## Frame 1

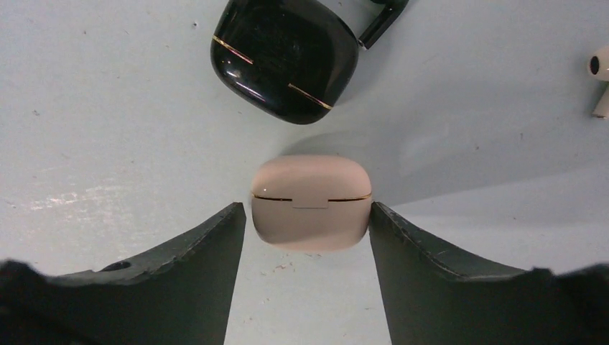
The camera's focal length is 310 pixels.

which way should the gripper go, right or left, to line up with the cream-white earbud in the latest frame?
Right

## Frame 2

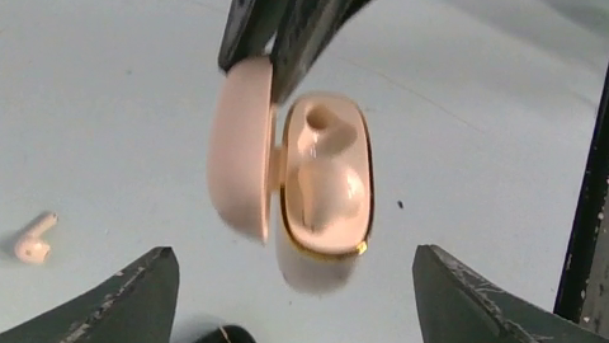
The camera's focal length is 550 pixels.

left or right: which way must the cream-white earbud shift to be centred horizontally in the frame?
Right

